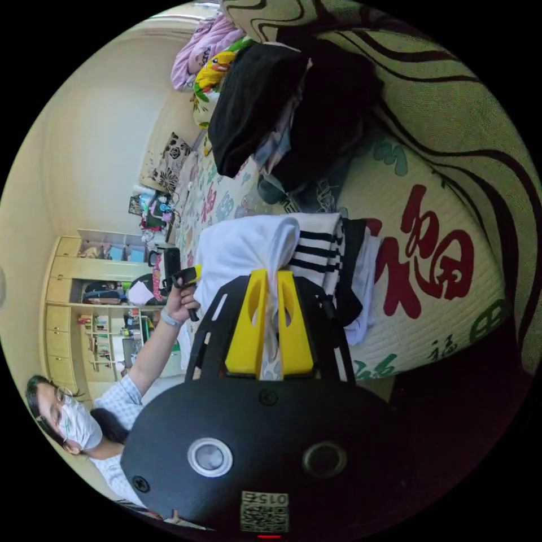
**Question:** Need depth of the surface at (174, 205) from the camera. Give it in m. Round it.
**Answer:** approximately 1.61 m

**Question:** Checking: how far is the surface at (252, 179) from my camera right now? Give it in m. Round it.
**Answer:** approximately 0.50 m

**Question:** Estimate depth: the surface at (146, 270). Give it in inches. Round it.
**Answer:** approximately 101 in

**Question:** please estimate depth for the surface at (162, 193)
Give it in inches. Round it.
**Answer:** approximately 74 in

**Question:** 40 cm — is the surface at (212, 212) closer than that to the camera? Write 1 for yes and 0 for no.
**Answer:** 0

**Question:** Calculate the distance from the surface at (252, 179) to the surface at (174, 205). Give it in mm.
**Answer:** approximately 1631 mm

